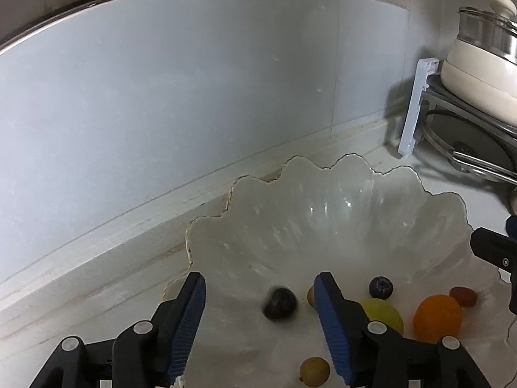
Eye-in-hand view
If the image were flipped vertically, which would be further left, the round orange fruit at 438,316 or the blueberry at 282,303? the blueberry
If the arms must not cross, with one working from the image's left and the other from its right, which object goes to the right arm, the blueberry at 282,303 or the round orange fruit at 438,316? the round orange fruit
